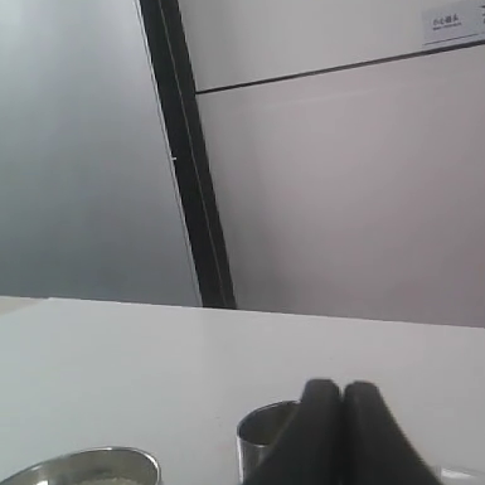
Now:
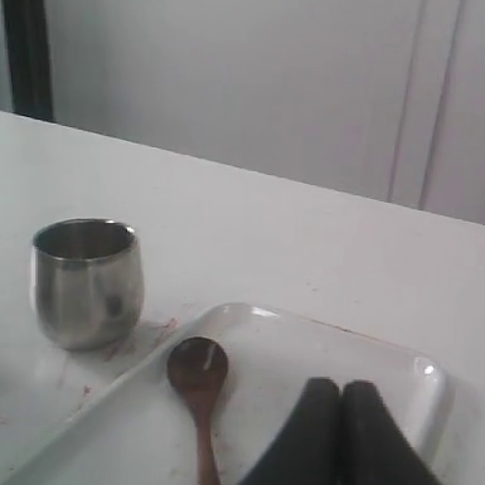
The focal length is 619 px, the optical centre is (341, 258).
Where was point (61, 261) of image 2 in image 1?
[261, 448]
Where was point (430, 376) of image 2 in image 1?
out of view
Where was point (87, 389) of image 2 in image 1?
out of view
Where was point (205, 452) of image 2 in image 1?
out of view
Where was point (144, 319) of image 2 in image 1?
out of view
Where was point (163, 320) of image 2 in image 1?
out of view
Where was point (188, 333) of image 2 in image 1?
out of view
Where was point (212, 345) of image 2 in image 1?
out of view
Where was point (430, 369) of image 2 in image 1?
out of view
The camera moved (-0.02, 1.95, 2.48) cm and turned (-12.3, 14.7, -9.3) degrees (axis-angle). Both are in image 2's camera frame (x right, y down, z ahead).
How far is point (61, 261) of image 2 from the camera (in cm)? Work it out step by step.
Same point in image 1: (261, 448)
Lens distortion: small
With the camera's turn undone = (261, 448) rotated by (12.3, -14.7, 9.3) degrees = (76, 289)
Shift in y = 289 - 261 = 28 px
Pixels from centre = 289 - 258 = 31 px
Depth = (focal length × move down - pixels from centre × move ahead) / shift = (619 × 1.95 - 31 × 2.48) / 28 = (1207.05 - 76.88) / 28 = 1130.17 / 28 = 40.4 cm
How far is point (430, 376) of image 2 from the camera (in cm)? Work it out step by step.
Same point in image 1: out of view, so can't triangulate
Depth by eye ≈ 46.8 cm
